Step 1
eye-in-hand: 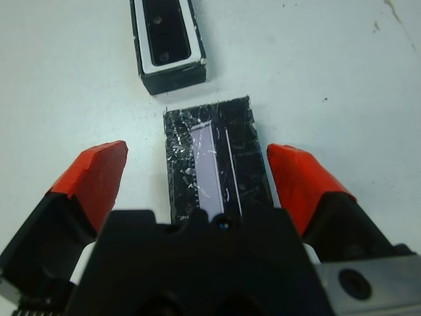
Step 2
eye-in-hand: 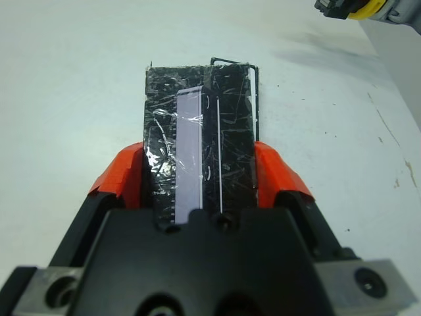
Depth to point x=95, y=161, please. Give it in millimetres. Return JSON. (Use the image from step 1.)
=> {"value_mm": 89}
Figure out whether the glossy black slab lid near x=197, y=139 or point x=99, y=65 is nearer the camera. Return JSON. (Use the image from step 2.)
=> {"value": "glossy black slab lid near x=197, y=139"}
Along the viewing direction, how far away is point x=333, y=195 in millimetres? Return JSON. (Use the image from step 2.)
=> {"value_mm": 156}
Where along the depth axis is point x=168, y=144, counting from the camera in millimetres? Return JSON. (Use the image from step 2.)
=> {"value_mm": 112}
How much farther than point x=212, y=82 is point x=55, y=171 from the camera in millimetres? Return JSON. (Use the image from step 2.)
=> {"value_mm": 25}
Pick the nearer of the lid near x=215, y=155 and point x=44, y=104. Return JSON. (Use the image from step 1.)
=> {"value": "lid near x=215, y=155"}
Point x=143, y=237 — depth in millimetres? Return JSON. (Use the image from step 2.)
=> {"value_mm": 52}
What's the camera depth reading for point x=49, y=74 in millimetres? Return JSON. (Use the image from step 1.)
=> {"value_mm": 187}
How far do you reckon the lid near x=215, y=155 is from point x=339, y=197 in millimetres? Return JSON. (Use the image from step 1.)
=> {"value_mm": 63}
